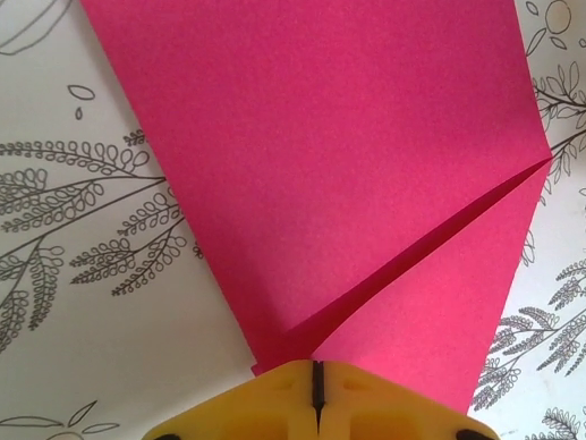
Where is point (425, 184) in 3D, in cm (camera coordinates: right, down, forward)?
(3.3, -0.9, 11.0)

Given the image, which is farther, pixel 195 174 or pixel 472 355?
pixel 472 355

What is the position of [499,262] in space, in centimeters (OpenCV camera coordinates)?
(5.8, 1.2, 12.2)

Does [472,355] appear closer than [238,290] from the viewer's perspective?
No

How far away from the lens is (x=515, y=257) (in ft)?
0.407

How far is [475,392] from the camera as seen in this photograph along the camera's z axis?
5.09 inches

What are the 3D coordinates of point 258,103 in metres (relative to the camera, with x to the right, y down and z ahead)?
(-0.007, -0.025, 0.094)

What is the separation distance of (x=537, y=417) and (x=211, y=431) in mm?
123

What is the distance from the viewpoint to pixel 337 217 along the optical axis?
104 millimetres

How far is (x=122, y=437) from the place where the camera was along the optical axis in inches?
3.87

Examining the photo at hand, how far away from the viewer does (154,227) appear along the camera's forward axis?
93mm

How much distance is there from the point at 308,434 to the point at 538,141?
10.2 cm

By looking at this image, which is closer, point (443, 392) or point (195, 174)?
point (195, 174)

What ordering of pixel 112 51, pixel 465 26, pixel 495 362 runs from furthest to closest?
1. pixel 495 362
2. pixel 465 26
3. pixel 112 51

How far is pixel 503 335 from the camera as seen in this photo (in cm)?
12.9

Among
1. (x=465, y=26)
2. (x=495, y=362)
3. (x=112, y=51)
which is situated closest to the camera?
(x=112, y=51)

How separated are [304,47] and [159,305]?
6.4cm

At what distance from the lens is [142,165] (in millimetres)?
90

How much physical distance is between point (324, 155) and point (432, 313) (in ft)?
0.171

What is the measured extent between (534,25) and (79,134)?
114 mm

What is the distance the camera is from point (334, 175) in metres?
0.102

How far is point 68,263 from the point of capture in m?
0.089

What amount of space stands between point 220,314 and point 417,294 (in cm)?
5.1
